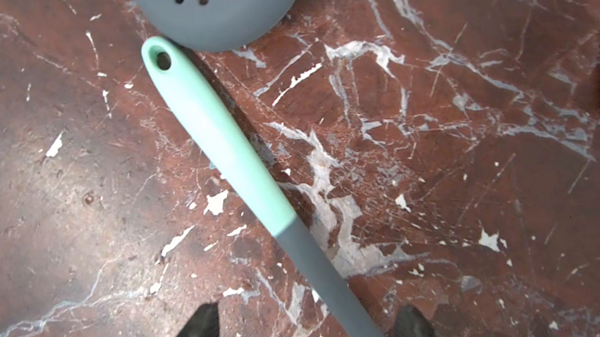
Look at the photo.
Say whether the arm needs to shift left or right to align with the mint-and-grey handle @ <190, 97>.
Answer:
Left
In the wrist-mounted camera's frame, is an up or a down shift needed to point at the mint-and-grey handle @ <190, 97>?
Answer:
Up
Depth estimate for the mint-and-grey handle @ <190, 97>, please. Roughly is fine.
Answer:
Approximately 6 inches
